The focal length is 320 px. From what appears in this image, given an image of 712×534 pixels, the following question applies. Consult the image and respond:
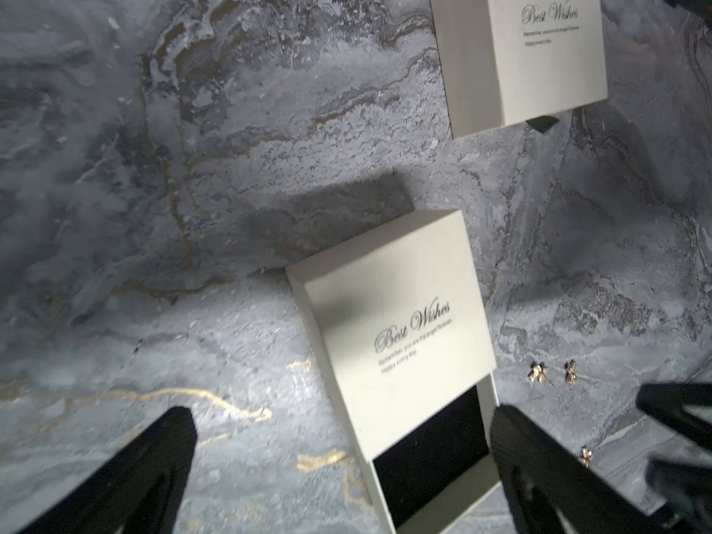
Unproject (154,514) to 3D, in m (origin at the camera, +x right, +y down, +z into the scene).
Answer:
(-0.051, 0.058, 0.082)

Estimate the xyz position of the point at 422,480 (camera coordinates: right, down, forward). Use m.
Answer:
(0.034, 0.104, 0.174)

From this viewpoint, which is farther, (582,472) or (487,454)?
(487,454)

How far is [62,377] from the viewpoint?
121 millimetres

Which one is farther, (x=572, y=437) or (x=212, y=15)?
(x=572, y=437)

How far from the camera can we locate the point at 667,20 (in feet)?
0.81

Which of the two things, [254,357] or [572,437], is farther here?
[572,437]

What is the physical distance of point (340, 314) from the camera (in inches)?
4.91

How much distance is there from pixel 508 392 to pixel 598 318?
0.326 feet

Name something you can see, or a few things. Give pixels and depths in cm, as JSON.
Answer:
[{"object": "box", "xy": [413, 342], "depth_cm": 14.1}]

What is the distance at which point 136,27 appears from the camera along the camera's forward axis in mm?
113

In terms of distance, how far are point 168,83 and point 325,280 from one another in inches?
3.82

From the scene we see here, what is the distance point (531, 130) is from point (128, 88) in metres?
0.22

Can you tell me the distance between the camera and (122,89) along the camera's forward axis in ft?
0.38

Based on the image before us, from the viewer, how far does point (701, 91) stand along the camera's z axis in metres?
0.28

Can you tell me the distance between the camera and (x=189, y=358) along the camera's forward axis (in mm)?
138

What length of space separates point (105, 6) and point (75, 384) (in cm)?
13.5

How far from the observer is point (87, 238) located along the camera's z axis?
11.7 cm
